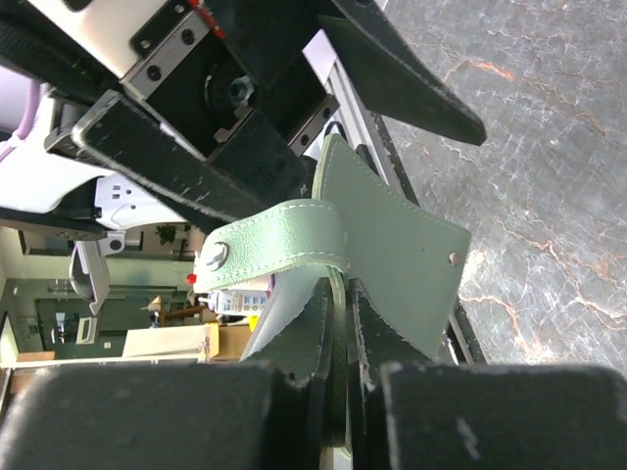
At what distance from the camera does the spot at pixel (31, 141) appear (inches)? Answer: From the lens, the spot at pixel (31, 141) is about 13.8 in away.
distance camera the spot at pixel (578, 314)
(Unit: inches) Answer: The estimated depth of the spot at pixel (578, 314) from the camera is 11.4 in.
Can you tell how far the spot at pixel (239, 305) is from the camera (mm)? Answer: The depth of the spot at pixel (239, 305) is 863 mm.
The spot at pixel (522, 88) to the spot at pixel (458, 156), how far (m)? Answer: The direct distance between the spot at pixel (522, 88) and the spot at pixel (458, 156) works out to 0.091 m.
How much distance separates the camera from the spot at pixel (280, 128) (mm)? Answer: The camera is separated from the spot at pixel (280, 128) by 215 mm.
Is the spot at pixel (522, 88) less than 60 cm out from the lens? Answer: Yes
